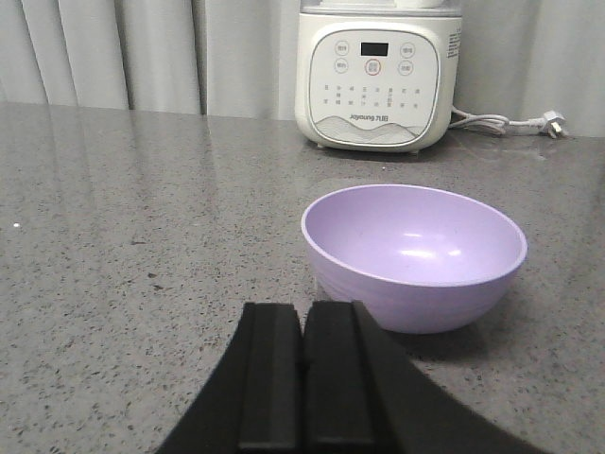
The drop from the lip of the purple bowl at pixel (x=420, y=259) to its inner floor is 4.7 centimetres.
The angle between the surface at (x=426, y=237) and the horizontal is 51 degrees.
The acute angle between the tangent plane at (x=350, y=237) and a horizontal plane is 58 degrees.
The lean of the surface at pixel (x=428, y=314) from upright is 22 degrees.
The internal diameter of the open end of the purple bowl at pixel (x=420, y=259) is 12.6 centimetres.
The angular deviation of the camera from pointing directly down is 63 degrees.
